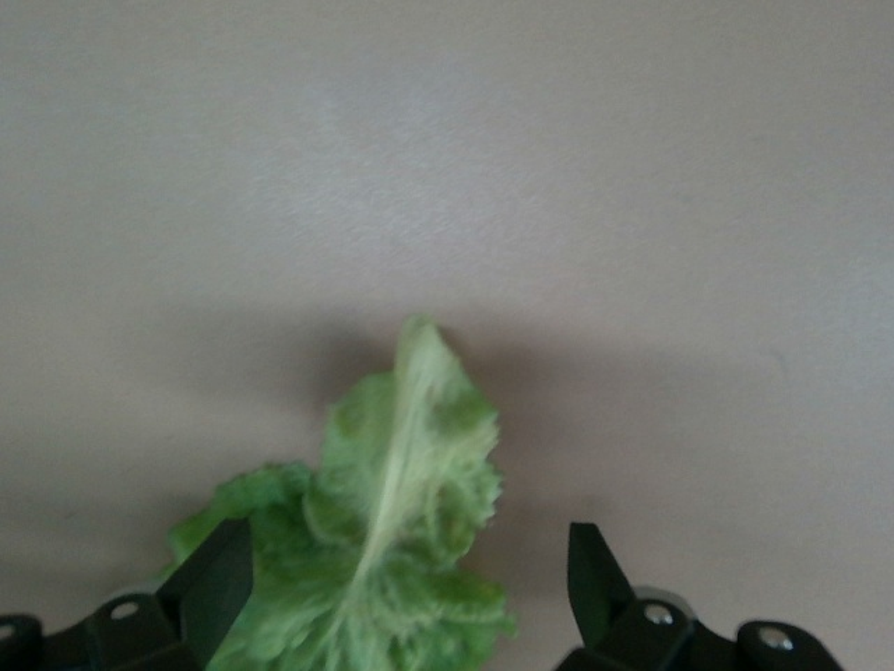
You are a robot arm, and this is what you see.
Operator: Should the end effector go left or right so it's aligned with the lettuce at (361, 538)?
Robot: Left.
